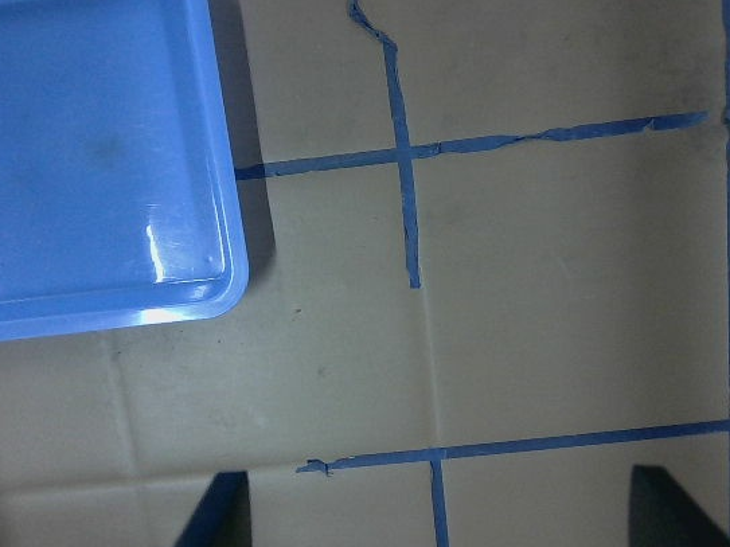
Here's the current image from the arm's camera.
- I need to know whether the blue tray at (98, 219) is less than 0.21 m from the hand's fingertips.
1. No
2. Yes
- 1. No
